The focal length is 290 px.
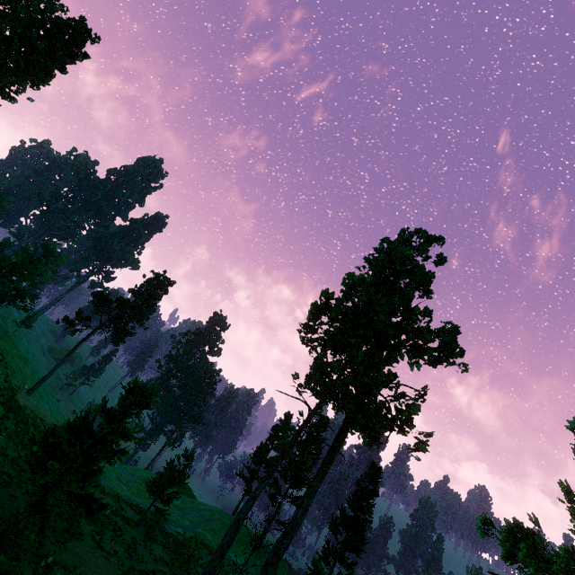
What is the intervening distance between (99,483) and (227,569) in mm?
14660

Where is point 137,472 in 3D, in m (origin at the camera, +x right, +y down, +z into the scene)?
(-22.67, 27.81, 43.31)

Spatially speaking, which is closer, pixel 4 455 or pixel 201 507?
pixel 4 455

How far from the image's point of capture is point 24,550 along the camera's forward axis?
1368cm

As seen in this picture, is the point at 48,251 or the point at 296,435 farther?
the point at 48,251

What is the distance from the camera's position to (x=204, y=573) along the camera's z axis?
20031mm

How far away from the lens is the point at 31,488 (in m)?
16.7

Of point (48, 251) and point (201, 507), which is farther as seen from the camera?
point (48, 251)

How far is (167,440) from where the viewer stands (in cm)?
6412

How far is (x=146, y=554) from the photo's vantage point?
19.0 metres

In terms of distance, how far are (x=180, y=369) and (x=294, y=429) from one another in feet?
180

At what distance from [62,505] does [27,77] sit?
42722 millimetres

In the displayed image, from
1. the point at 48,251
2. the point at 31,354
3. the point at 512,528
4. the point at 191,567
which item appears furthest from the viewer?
the point at 31,354

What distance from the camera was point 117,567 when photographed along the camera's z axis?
52.9ft

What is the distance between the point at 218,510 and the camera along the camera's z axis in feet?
130

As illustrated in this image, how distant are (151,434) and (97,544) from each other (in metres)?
69.4

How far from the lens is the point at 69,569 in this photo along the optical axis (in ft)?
47.2

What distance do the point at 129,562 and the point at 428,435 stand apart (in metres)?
21.0

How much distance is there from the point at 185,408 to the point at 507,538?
71.4 m

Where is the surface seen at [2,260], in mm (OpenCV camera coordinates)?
(-47935, -4605, 48312)

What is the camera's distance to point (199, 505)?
41.4 m

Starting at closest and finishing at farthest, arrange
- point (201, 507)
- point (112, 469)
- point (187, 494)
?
point (112, 469)
point (201, 507)
point (187, 494)

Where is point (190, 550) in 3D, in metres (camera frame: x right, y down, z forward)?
(-8.57, 23.32, 25.52)
